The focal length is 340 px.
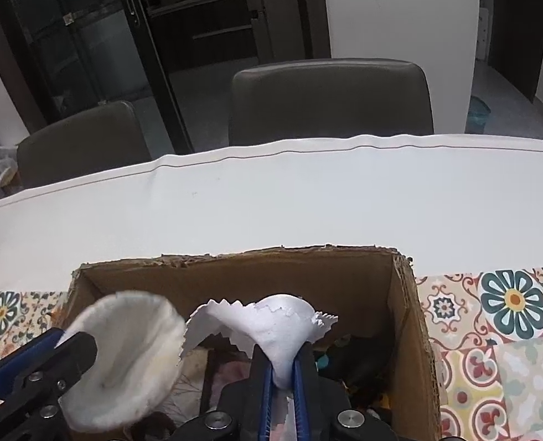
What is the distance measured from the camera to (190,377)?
0.268m

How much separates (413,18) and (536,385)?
1274mm

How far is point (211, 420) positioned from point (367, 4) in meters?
1.350

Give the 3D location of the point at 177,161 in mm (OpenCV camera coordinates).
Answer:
(-173, -111, 609)

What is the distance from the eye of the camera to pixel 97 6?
1163 millimetres

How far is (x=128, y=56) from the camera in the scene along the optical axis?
5.031 ft

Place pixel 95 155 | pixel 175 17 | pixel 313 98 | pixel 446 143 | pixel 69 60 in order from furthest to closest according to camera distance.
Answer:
1. pixel 175 17
2. pixel 69 60
3. pixel 95 155
4. pixel 313 98
5. pixel 446 143

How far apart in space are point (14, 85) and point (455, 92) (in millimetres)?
2132

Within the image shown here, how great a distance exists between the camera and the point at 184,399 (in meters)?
0.254

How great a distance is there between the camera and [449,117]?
4.370 ft

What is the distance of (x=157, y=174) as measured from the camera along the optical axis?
0.596m

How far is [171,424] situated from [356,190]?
1.244ft

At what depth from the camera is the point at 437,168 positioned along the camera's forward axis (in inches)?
19.18

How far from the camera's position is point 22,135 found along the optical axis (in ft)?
4.982

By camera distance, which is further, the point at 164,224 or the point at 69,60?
the point at 69,60

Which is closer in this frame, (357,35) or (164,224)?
(164,224)

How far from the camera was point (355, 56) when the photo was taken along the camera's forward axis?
3.962 ft

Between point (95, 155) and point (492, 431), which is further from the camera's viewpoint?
point (95, 155)

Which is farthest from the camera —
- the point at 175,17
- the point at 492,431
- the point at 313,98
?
the point at 175,17

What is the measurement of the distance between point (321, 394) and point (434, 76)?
1.459 meters

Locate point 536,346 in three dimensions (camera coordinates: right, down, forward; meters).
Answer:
(0.282, 0.123, 0.264)

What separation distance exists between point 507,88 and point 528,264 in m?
2.935

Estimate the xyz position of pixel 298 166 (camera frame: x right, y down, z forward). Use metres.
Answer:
(0.042, -0.085, 0.535)
